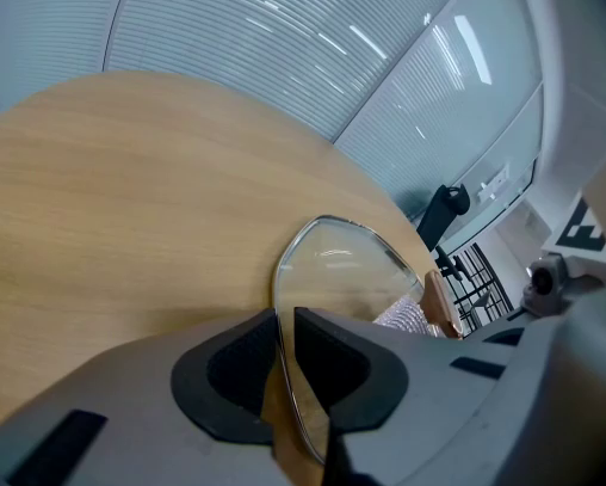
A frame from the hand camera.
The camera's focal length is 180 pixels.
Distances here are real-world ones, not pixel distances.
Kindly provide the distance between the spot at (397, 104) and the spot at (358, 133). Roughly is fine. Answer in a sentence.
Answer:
The spot at (397, 104) and the spot at (358, 133) sit about 23 cm from each other.
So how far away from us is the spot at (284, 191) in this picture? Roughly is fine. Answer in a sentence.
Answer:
The estimated depth of the spot at (284, 191) from the camera is 23 cm.
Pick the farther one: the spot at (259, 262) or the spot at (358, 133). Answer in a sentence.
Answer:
In this photo, of the spot at (259, 262) and the spot at (358, 133), the more distant one is the spot at (358, 133).
